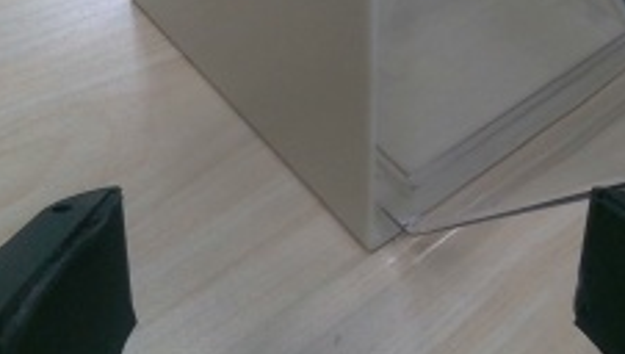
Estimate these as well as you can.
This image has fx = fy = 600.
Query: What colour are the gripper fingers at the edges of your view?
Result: Very dark, nearly black
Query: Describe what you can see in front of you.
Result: Your two dark gripper fingers are at the lower left and right edges of the view. Between and beyond them is the corner of a box-like object, with a plain beige-grey side and a see-through side next to it. It rests on a pale wood-grain surface, and the image is somewhat blurry.
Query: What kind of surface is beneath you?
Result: It is a pale surface with a wood-grain look.
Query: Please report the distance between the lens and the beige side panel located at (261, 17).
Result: 14.3 centimetres.
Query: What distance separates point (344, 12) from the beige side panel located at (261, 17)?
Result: 3.3 centimetres.
